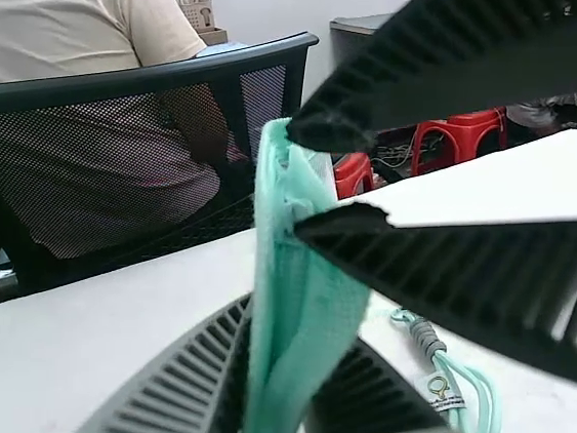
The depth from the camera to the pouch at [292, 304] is 9.6 centimeters.
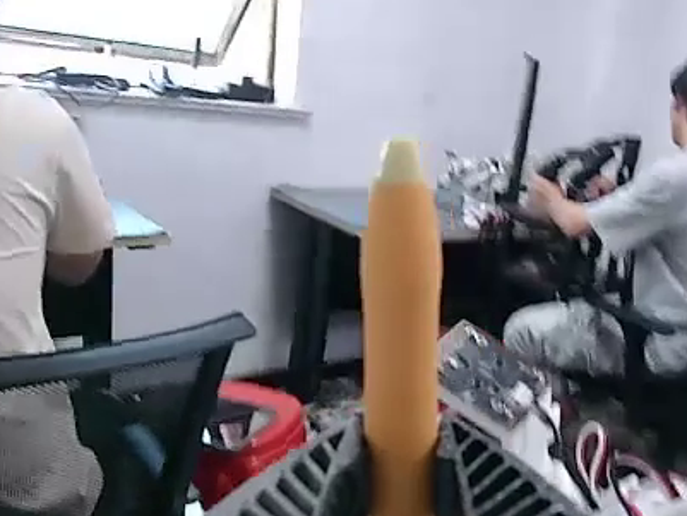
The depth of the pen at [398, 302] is 12.1 centimeters.
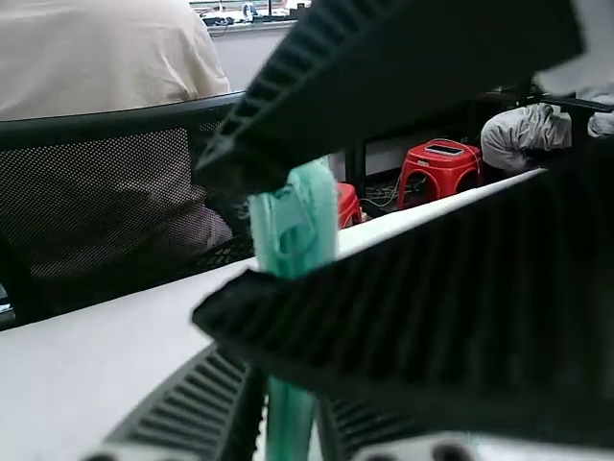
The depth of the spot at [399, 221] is 41.3 centimeters.
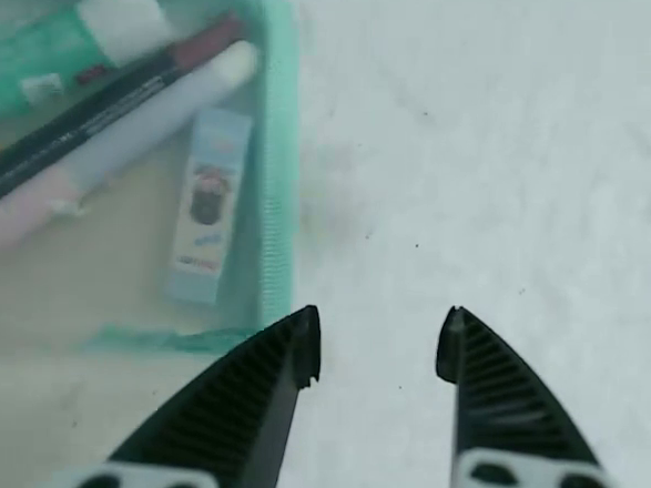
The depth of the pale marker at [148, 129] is 17.7 centimeters.
